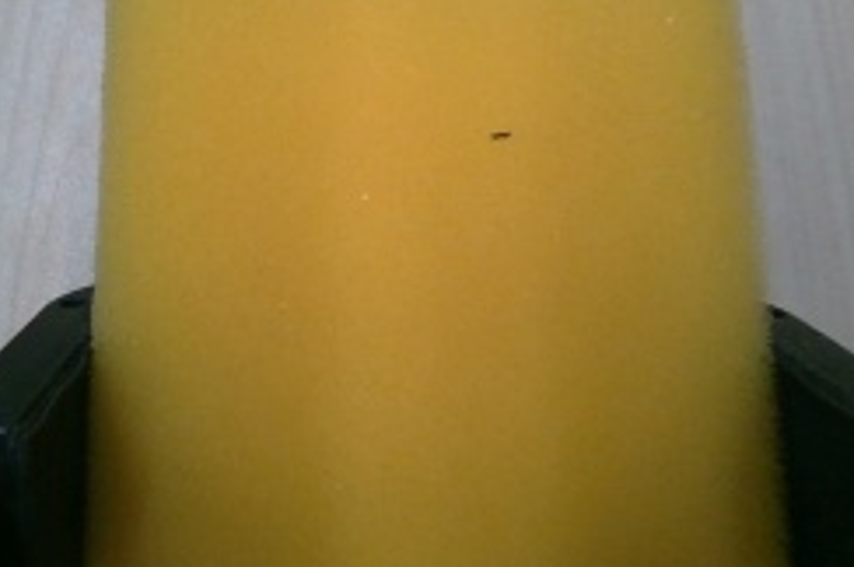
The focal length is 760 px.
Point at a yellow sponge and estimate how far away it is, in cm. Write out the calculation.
Position in the image: (432, 474)
Edge pixels: (96, 297), (757, 297)
Span in the image = 757 - 96 = 661 px
Real span: about 6.3 cm
Distance from the camera = focal length * real span / span in the image = 760 * 6.3 / 661 = 7.2 cm
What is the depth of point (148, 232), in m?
0.077
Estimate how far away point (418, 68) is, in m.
0.073
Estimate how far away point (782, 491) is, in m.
0.067
